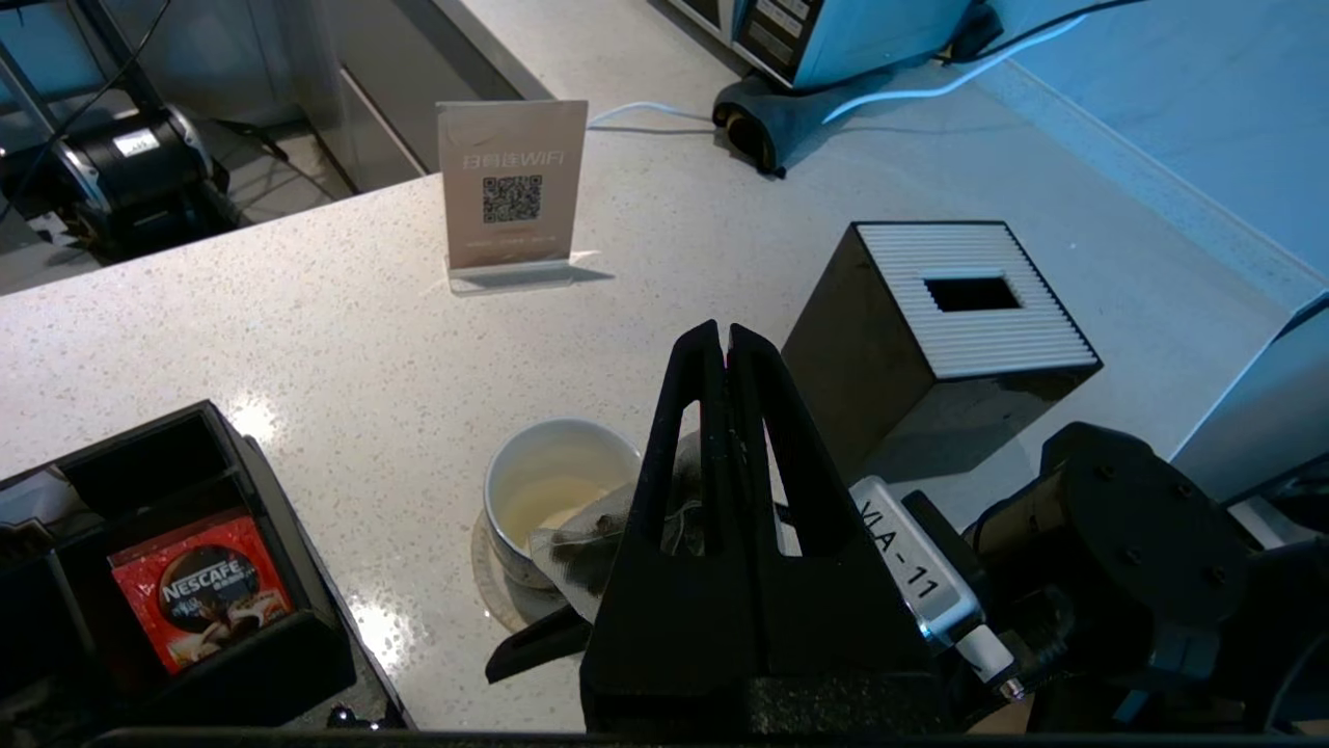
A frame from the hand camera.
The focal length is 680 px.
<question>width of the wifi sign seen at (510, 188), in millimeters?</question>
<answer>Something like 98 millimeters.</answer>
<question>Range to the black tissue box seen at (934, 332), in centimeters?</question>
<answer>About 41.7 centimeters from the camera.</answer>
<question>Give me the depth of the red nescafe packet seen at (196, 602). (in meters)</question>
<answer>The camera is 0.333 meters from the red nescafe packet seen at (196, 602).</answer>
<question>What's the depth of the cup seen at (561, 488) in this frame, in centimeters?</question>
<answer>Depth: 41.9 centimeters.</answer>
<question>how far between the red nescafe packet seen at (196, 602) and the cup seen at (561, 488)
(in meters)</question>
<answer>0.194 meters</answer>
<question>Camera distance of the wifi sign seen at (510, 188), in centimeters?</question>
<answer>Looks like 49.8 centimeters.</answer>
